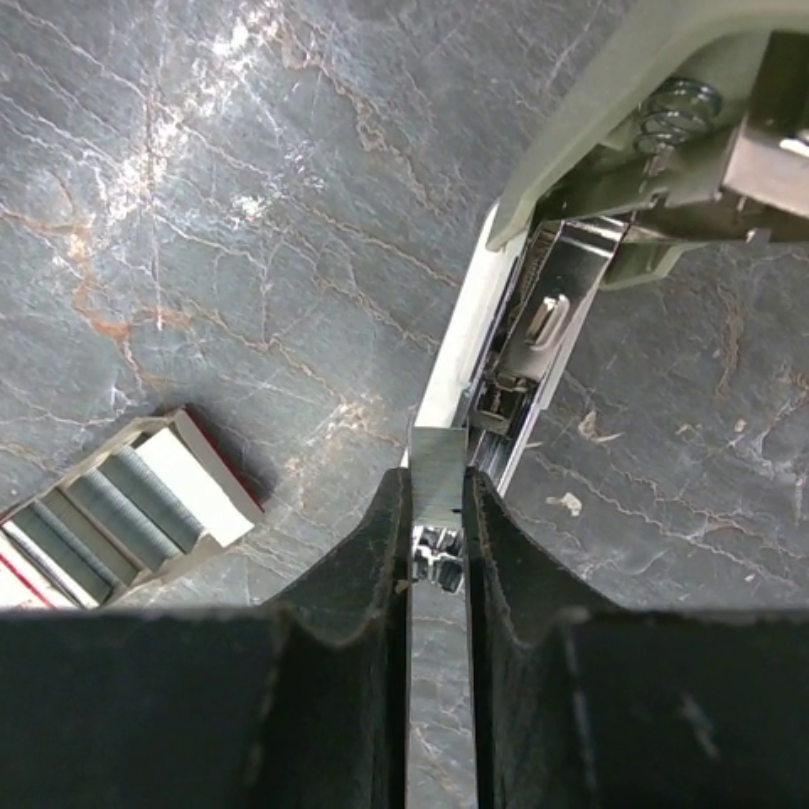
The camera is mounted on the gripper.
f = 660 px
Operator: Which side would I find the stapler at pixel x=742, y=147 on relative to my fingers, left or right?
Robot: Should be right.
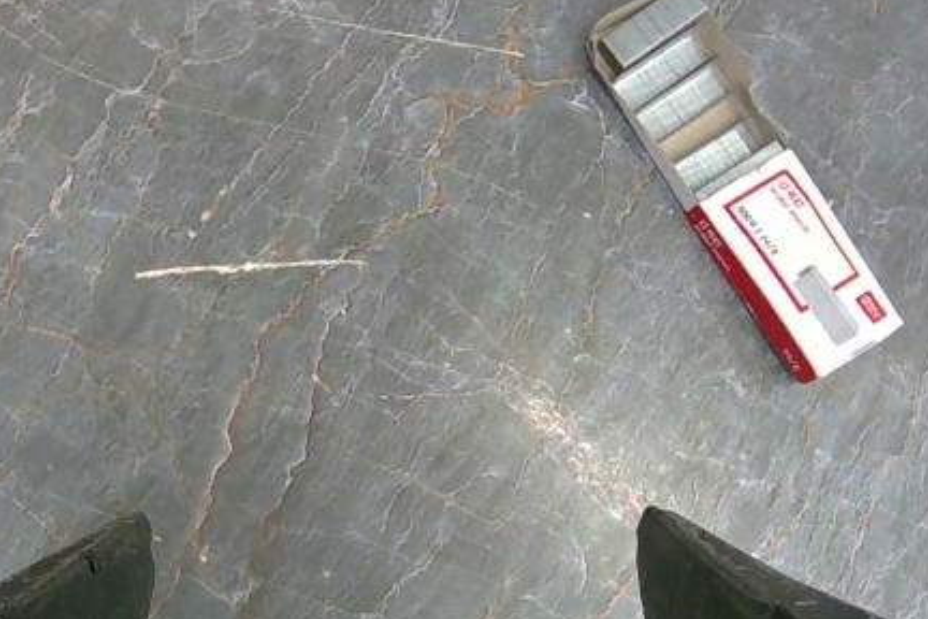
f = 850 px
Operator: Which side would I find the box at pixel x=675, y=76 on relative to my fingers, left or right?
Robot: Should be right.
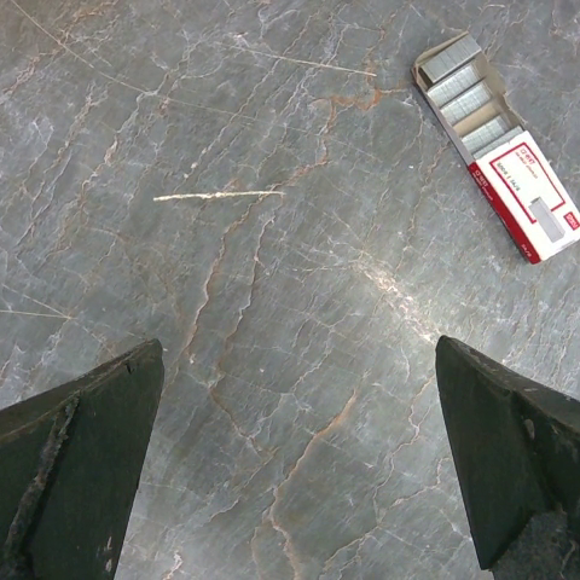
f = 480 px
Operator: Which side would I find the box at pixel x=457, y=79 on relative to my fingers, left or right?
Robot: Should be right.
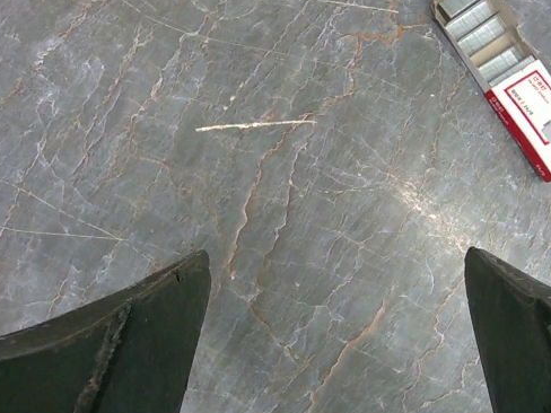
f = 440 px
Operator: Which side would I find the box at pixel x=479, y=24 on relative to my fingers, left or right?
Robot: Should be right.
